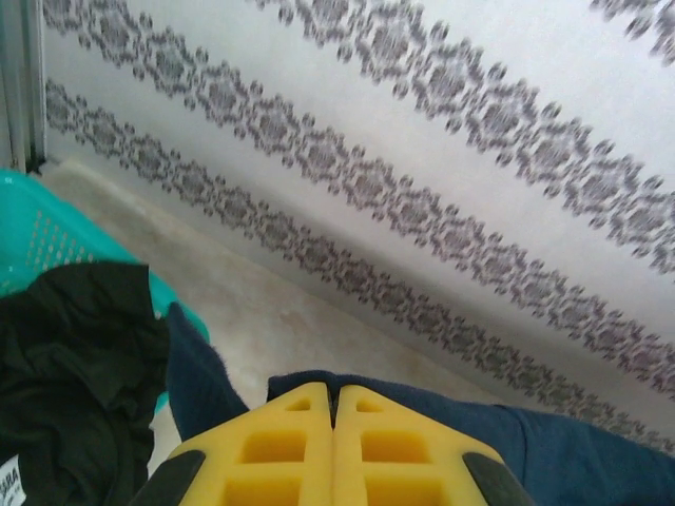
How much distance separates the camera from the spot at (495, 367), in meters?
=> 0.604 m
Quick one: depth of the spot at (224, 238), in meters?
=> 0.569 m
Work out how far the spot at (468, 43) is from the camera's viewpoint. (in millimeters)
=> 339 mm
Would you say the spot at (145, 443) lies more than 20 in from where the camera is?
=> no
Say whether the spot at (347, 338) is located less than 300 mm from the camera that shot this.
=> no
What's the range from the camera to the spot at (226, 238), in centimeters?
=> 56.7 cm
